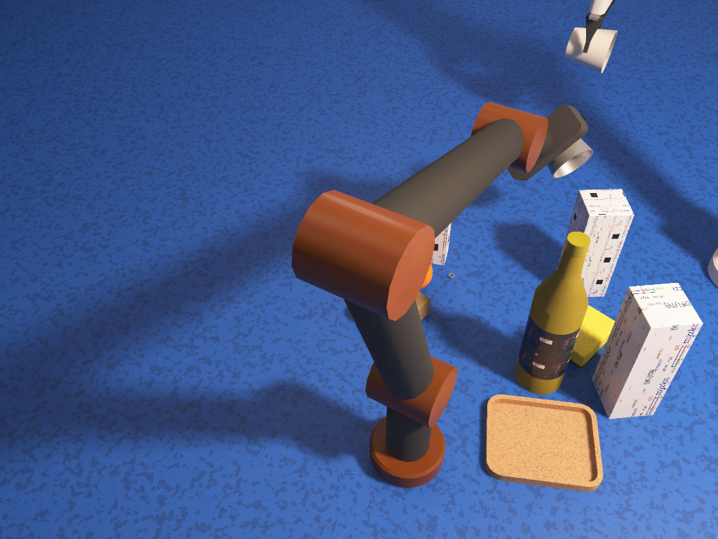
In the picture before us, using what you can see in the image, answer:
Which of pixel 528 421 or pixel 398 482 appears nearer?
pixel 398 482

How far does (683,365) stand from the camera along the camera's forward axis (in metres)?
1.09

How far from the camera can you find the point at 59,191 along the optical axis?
1.44 m

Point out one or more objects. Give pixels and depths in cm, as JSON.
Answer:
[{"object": "tray", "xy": [543, 443], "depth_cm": 99.1}, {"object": "bottle", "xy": [554, 321], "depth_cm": 93.4}]

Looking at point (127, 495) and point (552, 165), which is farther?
point (552, 165)

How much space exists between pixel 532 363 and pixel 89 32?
1.68 metres

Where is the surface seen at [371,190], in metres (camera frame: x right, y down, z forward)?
(0.027, -0.171, 1.431)

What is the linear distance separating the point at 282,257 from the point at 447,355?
383 mm

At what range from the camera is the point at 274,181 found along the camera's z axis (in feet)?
4.78

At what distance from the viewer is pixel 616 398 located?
0.99 meters

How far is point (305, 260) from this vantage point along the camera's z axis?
53.7 cm

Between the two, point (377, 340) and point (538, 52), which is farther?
point (538, 52)

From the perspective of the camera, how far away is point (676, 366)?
3.075 ft

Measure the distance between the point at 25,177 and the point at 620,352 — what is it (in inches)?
50.43

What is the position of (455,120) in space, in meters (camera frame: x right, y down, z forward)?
(0.237, -0.366, 1.622)

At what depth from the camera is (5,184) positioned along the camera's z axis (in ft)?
4.80

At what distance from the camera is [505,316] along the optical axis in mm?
1172

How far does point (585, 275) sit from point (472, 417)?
339 mm
